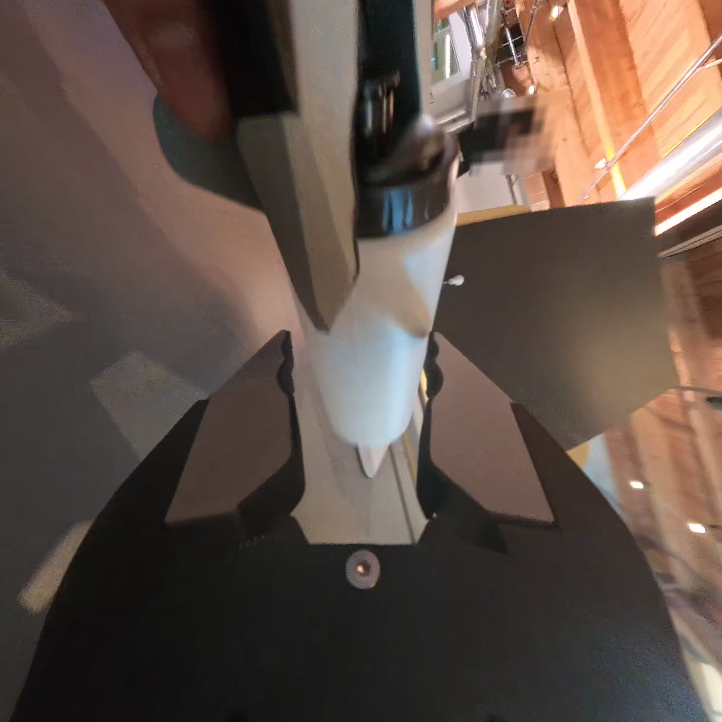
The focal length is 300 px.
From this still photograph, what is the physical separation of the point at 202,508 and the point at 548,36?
7094mm

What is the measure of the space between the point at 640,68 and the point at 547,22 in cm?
232.1

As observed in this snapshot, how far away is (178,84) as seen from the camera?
6.2 centimetres

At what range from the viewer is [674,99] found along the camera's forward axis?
9.492 feet

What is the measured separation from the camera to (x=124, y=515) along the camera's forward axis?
61 mm

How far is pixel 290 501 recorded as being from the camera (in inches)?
2.91

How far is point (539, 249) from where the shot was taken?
13.95 inches

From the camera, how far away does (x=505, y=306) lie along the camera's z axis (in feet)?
1.116

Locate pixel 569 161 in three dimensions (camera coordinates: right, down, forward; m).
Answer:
(3.081, -2.942, 4.475)

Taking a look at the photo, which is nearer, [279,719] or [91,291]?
[279,719]

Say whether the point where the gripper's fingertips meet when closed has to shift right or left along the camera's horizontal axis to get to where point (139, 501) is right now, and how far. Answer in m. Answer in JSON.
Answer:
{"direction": "left", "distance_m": 0.046}

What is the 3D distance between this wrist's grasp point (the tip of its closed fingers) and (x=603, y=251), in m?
0.420

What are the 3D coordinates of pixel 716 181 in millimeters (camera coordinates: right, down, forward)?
(2809, -1417, 2391)

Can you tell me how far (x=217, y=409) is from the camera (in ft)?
0.286

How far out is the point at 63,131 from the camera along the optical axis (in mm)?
132

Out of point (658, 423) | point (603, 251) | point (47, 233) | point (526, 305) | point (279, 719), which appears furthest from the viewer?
point (658, 423)

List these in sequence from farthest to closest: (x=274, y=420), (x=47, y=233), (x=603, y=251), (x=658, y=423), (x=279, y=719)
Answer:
(x=658, y=423)
(x=603, y=251)
(x=47, y=233)
(x=274, y=420)
(x=279, y=719)

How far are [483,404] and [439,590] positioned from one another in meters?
0.054

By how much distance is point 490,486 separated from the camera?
0.067m

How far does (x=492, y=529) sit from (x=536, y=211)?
1.302 feet

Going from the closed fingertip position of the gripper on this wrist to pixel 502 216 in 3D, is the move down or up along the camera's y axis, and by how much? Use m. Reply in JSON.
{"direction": "up", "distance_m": 0.147}

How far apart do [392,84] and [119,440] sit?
16.6 centimetres

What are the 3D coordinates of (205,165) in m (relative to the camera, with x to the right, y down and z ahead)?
(-0.043, -0.054, 0.084)

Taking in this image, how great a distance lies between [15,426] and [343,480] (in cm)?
26.0

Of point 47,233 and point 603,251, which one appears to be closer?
point 47,233

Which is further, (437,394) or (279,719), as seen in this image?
(437,394)

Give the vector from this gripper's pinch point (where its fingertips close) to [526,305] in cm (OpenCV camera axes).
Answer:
(19.2, -4.9, 19.7)
